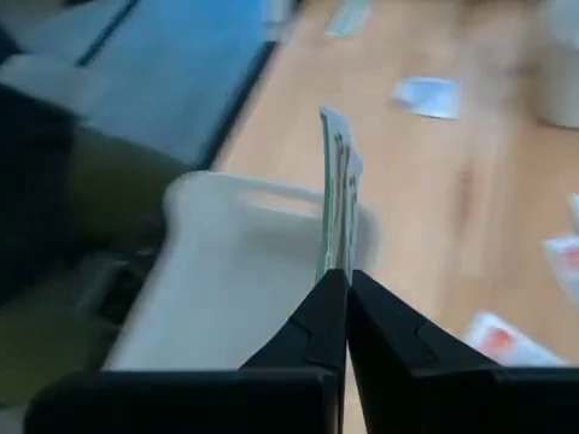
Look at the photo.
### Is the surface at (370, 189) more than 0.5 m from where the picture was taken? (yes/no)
No

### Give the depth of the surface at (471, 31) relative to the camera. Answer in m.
It's roughly 0.393 m from the lens.

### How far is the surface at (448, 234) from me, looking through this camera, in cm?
Its depth is about 29.4 cm.

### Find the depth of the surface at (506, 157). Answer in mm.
315 mm from the camera.

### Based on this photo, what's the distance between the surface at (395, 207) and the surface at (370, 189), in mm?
About 26 mm apart.

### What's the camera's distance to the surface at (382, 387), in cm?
Approximately 6.8 cm.

